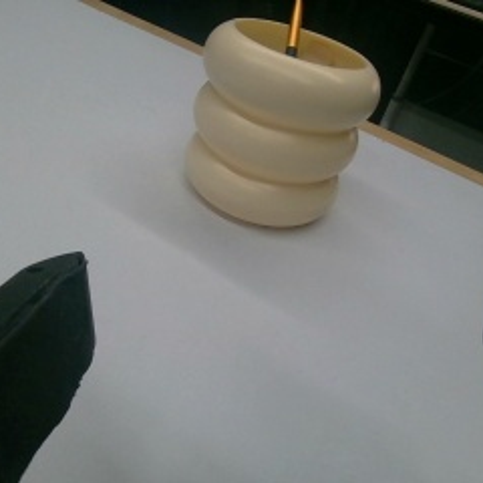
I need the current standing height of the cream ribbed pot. 10.0 centimeters
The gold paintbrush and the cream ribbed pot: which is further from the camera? The gold paintbrush
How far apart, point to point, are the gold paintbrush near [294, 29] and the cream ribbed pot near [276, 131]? 8.3 centimeters
